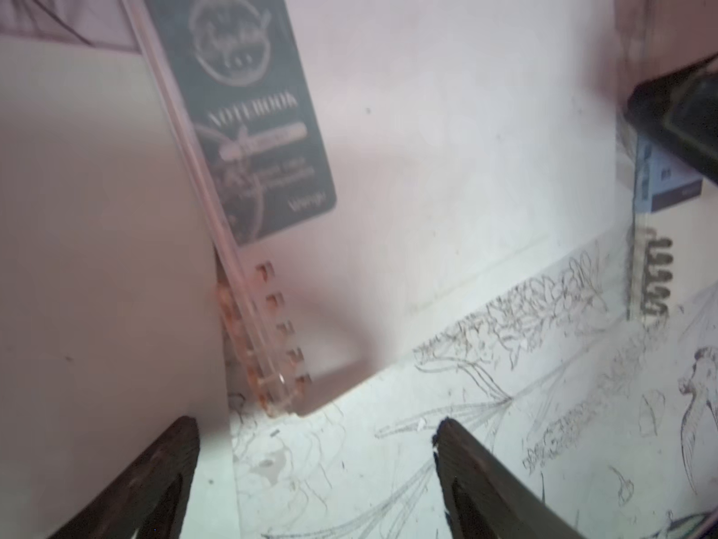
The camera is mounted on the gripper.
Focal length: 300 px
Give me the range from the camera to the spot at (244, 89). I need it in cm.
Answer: ~7.7 cm.
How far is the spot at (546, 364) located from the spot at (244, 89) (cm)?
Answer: ~18.9 cm.
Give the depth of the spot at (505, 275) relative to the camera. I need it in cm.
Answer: ~14.3 cm.
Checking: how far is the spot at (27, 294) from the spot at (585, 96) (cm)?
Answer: ~21.2 cm.
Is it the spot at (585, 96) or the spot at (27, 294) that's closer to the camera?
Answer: The spot at (27, 294).
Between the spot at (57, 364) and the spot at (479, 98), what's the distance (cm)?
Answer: ~15.2 cm.
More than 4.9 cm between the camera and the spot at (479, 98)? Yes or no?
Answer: Yes.
